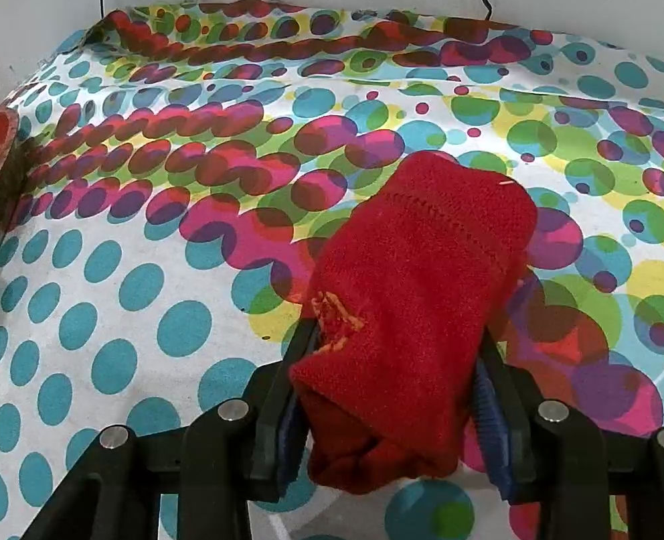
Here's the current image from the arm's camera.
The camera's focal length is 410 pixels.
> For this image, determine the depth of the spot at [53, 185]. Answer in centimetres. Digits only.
23.8
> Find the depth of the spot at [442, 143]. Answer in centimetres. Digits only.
18.1
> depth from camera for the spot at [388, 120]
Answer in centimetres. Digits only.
19.6
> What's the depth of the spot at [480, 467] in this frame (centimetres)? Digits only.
10.5
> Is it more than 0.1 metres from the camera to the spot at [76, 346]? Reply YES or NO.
YES
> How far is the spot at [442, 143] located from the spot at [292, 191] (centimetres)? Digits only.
7.3
